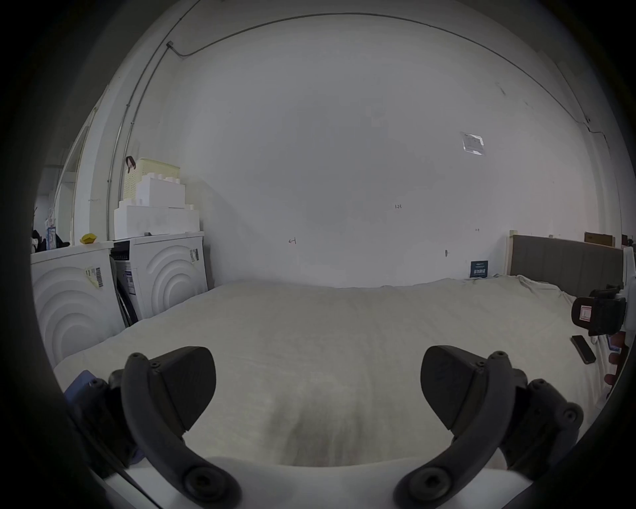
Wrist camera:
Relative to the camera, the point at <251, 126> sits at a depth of 106 centimeters.
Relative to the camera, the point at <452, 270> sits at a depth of 104 centimeters.
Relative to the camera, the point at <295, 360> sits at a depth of 42 centimeters.
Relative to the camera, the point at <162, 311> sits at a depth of 70 centimeters.
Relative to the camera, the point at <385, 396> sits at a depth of 28 centimeters.
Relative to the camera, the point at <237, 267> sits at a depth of 120 centimeters.
